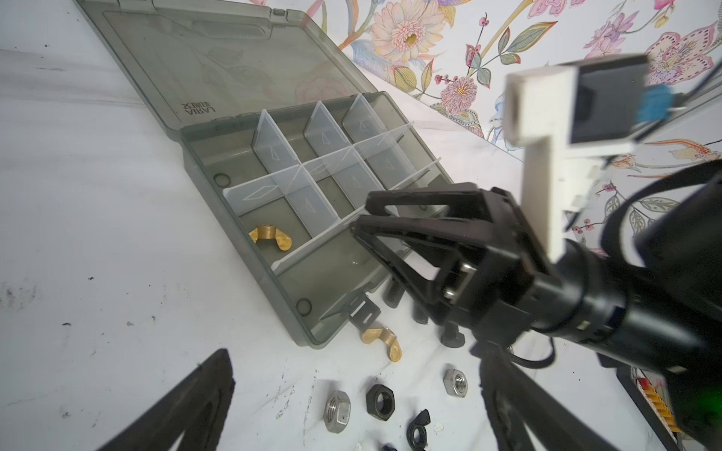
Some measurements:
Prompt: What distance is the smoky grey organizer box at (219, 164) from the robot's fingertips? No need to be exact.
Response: roughly 24 centimeters

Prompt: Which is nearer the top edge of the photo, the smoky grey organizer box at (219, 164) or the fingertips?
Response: the smoky grey organizer box at (219, 164)

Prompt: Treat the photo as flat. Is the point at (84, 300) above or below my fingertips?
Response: above

